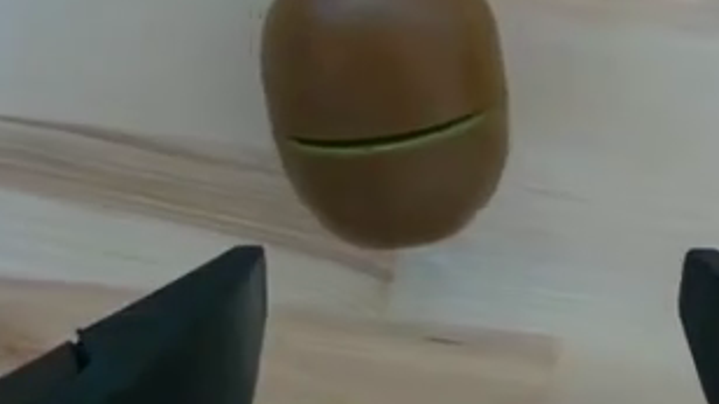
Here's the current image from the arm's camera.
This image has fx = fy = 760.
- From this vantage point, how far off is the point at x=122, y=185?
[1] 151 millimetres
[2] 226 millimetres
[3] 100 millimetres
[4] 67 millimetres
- 2
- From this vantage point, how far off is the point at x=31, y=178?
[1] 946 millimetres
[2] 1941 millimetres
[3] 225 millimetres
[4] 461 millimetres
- 3
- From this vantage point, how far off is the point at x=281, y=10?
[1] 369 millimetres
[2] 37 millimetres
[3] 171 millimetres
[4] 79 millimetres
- 3
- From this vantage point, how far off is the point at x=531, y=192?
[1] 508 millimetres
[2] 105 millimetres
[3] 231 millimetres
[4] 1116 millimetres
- 3
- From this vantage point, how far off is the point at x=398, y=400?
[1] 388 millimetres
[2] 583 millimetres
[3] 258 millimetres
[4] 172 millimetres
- 3
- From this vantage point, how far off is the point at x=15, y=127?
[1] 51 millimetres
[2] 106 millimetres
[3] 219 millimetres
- 3
